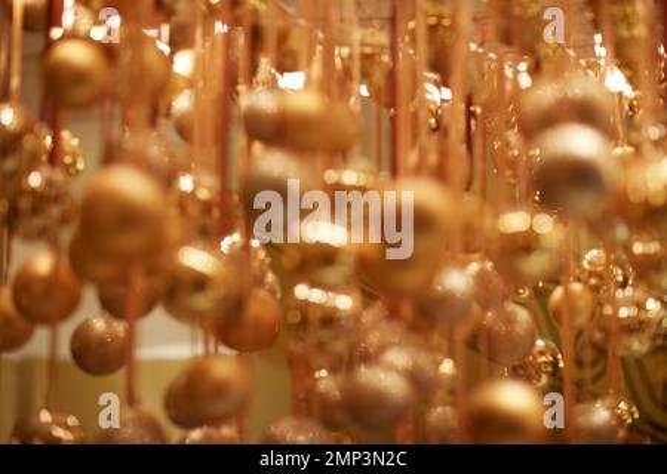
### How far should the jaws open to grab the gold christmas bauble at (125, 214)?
8.0 cm

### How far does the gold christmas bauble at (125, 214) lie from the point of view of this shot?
143.7 cm

